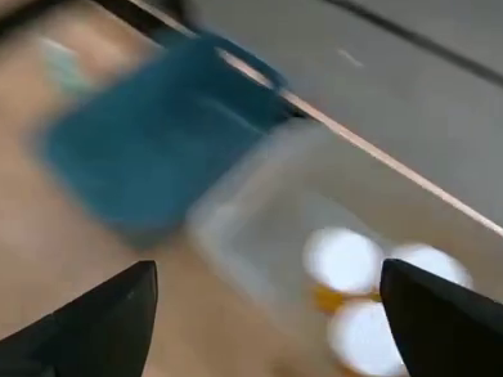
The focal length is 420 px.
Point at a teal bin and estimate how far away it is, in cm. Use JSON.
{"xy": [139, 148], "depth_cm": 42.2}
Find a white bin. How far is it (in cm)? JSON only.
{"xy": [308, 185], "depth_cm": 38.1}
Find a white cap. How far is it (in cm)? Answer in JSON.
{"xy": [342, 255], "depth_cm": 28.2}
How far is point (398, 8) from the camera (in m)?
1.855
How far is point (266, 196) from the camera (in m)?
0.350
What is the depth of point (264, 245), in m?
0.363
